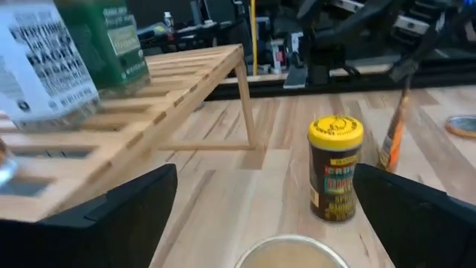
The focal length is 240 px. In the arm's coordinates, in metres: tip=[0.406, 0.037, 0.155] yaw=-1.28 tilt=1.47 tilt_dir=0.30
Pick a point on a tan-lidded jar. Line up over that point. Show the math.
Tan-lidded jar: at (290, 254)
Going straight down, the gripper lands at: (272, 246)
Error right in the picture ≈ 0.009 m
Error up in the picture ≈ -0.001 m
Picture right, in the arm's axes = (cos(yaw), sin(yaw)) = (cos(-1.28), sin(-1.28)) = (0.287, -0.958)
Picture up, in the arm's axes = (-sin(yaw), cos(yaw)) = (0.958, 0.287)
Move = error right · picture right + error up · picture up = 0.009 · (0.287, -0.958) + (-0.001) · (0.958, 0.287) = (0.002, -0.009) m
New position = tip + move = (0.406, 0.037) + (0.002, -0.009) = (0.408, 0.028) m
Distance to move = √(0.002² + (-0.009)²) = 0.009 m
Lined up before the move (within 0.02 m)? 0.009 < 0.02, so yes
